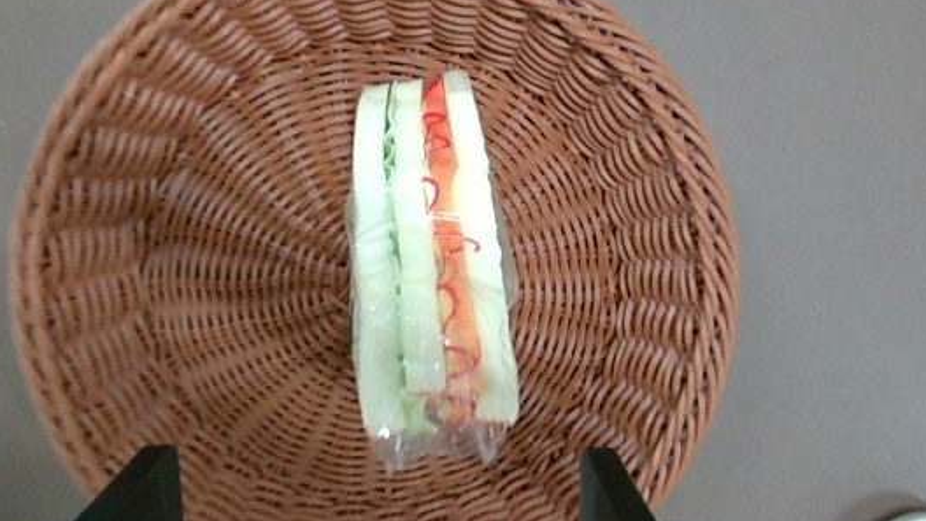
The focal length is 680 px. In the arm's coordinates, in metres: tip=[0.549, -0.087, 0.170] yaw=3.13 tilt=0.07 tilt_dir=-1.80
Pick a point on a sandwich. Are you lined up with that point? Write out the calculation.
Sandwich: at (435, 258)
Going straight down, the gripper lands at: (392, 406)
Offset right in the picture ≈ 0.014 m
Offset up in the picture ≈ 0.041 m
Picture right, in the arm's axes = (cos(yaw), sin(yaw)) = (cos(3.13), sin(3.13)) = (-1.000, 0.012)
Picture up, in the arm's axes = (-sin(yaw), cos(yaw)) = (-0.012, -1.000)
Move = offset right × picture right + offset up × picture up = 0.014 × (-1.000, 0.012) + 0.041 × (-0.012, -1.000) = (-0.014, -0.041) m
Target = tip + move = (0.549, -0.087) + (-0.014, -0.041) = (0.535, -0.128) m
Distance to move = √((-0.014)² + (-0.041)²) = 0.043 m
Lined up (within 0.02 m)? 0.043 ≥ 0.02, so no
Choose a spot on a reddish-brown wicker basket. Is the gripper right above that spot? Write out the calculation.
Reddish-brown wicker basket: at (169, 265)
Going straight down, the gripper lands at: (392, 406)
Offset right in the picture ≈ -0.107 m
Offset up in the picture ≈ 0.029 m
Picture right, in the arm's axes = (cos(yaw), sin(yaw)) = (cos(3.13), sin(3.13)) = (-1.000, 0.012)
Picture up, in the arm's axes = (-sin(yaw), cos(yaw)) = (-0.012, -1.000)
Move = offset right × picture right + offset up × picture up = -0.107 × (-1.000, 0.012) + 0.029 × (-0.012, -1.000) = (0.107, -0.030) m
Target = tip + move = (0.549, -0.087) + (0.107, -0.030) = (0.656, -0.117) m
Distance to move = √(0.107² + (-0.030)²) = 0.111 m
Lined up (within 0.02 m)? 0.111 ≥ 0.02, so no
